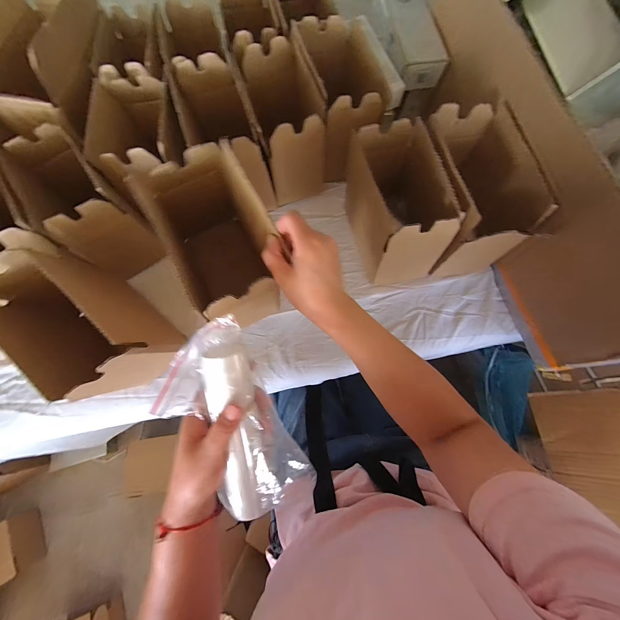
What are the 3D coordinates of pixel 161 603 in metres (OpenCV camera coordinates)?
(-0.147, 0.289, 0.262)

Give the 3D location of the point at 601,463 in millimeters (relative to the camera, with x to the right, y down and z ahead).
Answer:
(463, 244, 422)

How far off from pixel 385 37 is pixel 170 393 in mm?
704

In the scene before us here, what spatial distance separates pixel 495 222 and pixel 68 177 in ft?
2.431

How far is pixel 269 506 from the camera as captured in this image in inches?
10.64

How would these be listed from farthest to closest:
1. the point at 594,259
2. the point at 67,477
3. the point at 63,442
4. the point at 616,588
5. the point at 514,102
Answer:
the point at 67,477 > the point at 63,442 > the point at 514,102 > the point at 594,259 > the point at 616,588

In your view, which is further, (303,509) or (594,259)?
(303,509)

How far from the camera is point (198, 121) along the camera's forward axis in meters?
0.511

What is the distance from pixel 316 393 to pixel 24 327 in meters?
0.482

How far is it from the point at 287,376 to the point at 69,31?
2.101 feet

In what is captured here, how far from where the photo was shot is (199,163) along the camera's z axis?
1.066 ft

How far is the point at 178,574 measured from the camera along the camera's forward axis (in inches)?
10.48

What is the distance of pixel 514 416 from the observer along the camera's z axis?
0.671 meters

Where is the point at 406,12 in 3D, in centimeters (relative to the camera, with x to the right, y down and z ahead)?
(18.1, -55.7, 49.8)

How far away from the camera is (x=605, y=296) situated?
282 millimetres

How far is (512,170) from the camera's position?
1.217 ft

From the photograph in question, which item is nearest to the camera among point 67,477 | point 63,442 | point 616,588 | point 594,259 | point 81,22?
point 616,588

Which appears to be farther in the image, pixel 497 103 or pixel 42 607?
pixel 42 607

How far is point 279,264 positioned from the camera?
0.277 meters

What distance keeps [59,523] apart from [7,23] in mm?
1520

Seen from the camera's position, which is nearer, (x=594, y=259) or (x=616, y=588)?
(x=616, y=588)

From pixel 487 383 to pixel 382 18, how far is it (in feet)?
2.972

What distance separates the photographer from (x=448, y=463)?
0.281 meters
